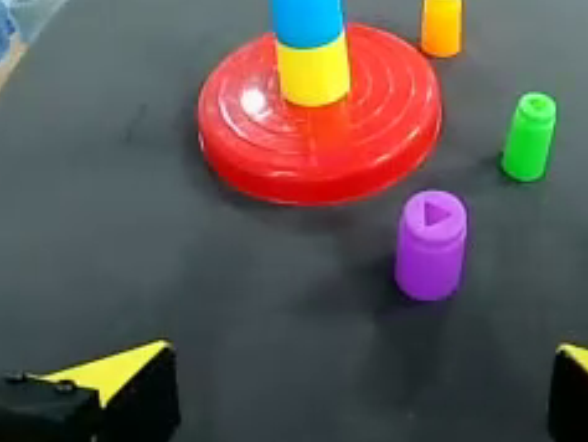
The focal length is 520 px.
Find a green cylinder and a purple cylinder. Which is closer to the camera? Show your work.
Green cylinder: at (532, 125), depth ≈ 29.4 cm
Purple cylinder: at (432, 227), depth ≈ 24.0 cm
Depths: 24.0 < 29.4
Closer to the camera: purple cylinder
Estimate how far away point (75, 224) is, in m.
0.31
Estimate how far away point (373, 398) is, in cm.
23.3
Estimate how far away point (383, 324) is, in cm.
26.1
